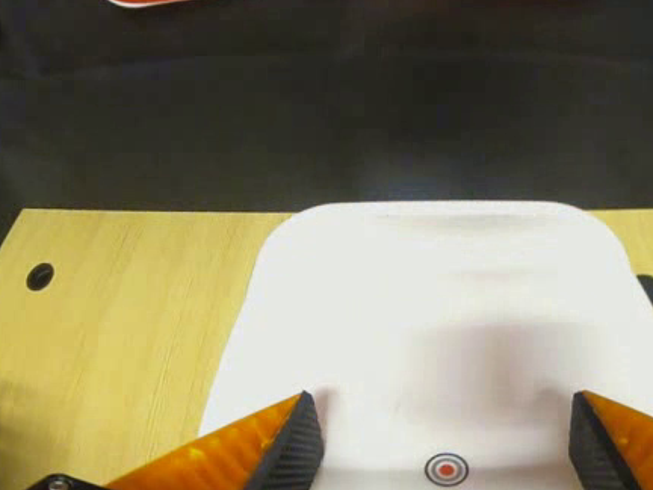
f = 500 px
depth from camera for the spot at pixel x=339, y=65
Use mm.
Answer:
The depth is 349 mm.
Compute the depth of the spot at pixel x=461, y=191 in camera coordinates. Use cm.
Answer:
Maybe 52.3 cm.
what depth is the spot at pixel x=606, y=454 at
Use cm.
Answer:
About 9.9 cm from the camera.
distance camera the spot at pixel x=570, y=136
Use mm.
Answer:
Close to 400 mm.
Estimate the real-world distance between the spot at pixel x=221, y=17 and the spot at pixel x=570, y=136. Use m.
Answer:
Approximately 0.328 m.
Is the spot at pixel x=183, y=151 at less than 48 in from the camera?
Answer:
Yes
